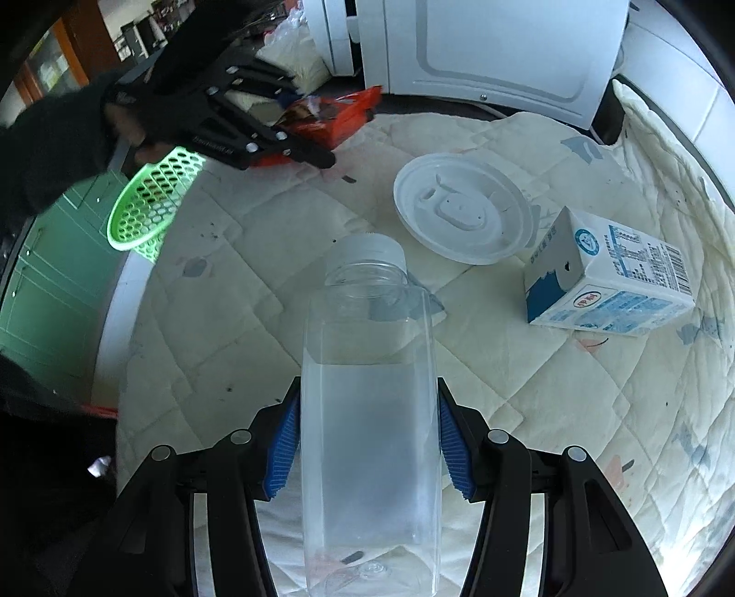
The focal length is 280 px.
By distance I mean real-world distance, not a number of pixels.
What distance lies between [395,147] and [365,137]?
33 millimetres

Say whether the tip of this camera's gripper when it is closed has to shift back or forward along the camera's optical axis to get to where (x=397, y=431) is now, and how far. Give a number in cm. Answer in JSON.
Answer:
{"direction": "back", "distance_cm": 3.9}

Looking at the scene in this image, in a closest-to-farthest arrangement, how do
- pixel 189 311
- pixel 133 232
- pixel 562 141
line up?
pixel 189 311 → pixel 562 141 → pixel 133 232

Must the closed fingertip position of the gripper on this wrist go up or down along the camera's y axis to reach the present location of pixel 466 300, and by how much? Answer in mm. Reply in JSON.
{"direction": "up", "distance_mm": 44}

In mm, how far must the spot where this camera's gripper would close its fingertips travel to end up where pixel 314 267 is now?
86

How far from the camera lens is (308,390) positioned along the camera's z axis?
9.8 cm

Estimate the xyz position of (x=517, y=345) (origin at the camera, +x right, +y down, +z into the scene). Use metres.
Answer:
(0.087, 0.019, 0.147)

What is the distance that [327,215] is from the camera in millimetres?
190

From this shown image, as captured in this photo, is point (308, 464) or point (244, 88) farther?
point (244, 88)

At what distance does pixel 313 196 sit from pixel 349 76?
27.1 centimetres

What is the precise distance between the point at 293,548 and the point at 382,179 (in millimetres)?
254

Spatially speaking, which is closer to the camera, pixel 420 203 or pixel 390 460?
pixel 390 460

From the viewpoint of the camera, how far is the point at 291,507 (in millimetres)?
122

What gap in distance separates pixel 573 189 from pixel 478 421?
0.235 meters

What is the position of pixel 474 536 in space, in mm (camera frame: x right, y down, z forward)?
(58, 120, 108)

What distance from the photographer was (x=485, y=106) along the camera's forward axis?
24.9cm

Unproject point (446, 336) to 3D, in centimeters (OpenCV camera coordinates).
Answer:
(4.4, 1.3, 15.3)

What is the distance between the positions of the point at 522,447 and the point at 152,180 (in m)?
0.682

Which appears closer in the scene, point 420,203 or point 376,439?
point 376,439

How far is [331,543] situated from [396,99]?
1.270ft

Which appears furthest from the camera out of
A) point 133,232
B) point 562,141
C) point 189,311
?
point 133,232

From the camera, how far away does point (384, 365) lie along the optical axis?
0.099m

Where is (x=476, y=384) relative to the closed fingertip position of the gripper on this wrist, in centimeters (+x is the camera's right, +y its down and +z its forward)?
(5.8, 0.2, 1.3)

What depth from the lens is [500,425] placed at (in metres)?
0.132

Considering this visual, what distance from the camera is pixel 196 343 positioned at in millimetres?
160

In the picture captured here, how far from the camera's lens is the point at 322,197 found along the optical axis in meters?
0.197

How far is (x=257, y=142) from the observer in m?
0.138
